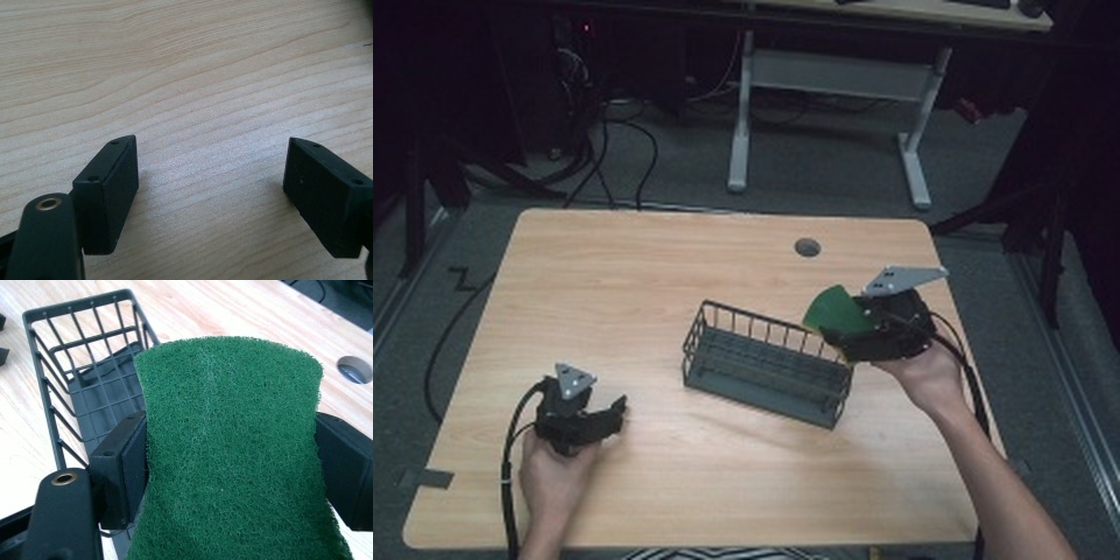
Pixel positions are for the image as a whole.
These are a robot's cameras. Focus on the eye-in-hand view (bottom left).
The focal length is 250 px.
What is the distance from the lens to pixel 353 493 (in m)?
0.066

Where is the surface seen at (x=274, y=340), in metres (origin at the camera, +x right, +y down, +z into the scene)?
(0.126, -0.114, 0.351)

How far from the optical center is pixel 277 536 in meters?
0.071

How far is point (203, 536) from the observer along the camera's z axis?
0.072m

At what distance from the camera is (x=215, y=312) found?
38.1cm

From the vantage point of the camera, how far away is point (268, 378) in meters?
0.085

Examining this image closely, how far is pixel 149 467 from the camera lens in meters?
0.085

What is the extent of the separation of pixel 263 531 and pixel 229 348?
6.1 centimetres

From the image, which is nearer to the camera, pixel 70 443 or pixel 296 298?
pixel 70 443

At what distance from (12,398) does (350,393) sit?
0.404 m

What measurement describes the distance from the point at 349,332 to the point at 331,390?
0.126 metres

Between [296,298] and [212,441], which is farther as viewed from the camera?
[296,298]

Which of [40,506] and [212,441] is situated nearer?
[40,506]

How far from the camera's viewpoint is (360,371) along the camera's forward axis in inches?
13.19

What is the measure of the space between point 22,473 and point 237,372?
25.4cm

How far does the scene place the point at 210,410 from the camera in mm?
84

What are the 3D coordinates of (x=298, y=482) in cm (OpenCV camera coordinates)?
(3.5, 1.9, 7.6)
